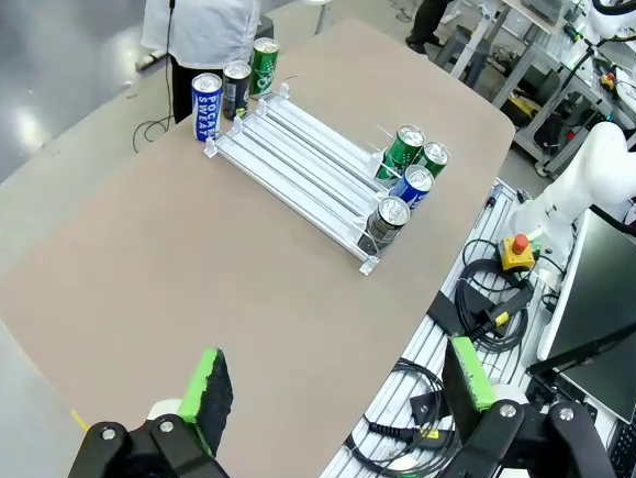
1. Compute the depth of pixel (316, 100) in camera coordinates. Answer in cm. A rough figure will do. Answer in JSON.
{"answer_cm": 87}
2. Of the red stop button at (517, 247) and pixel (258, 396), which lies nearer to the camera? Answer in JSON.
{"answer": "pixel (258, 396)"}
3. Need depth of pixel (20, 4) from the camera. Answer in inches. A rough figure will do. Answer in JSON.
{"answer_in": 89}
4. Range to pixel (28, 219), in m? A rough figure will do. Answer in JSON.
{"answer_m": 1.50}
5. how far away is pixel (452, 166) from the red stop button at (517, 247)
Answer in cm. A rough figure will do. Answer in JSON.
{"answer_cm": 26}
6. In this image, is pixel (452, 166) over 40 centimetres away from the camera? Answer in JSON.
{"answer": true}
